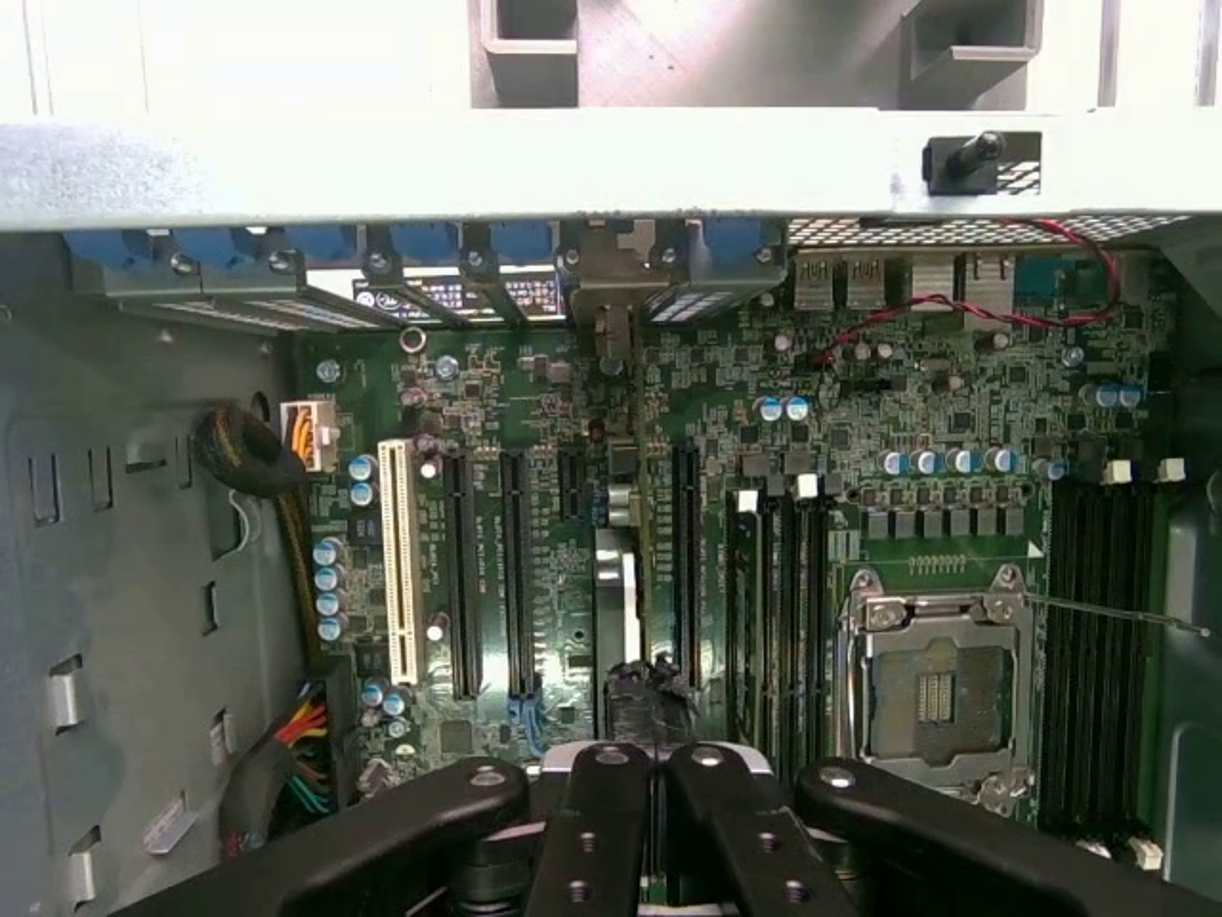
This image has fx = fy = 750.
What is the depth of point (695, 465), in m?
0.27
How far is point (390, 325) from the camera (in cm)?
25.1
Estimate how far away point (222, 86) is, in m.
0.27
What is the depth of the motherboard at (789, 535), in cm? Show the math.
Real size ~ 27.4 cm
Opposite edges: (316, 535), (1054, 535)
Apparent size = 1054 - 316 = 738 px
Distance from the camera = focal length * real size / apparent size = 750 * 27.4 / 738 = 27.8 cm
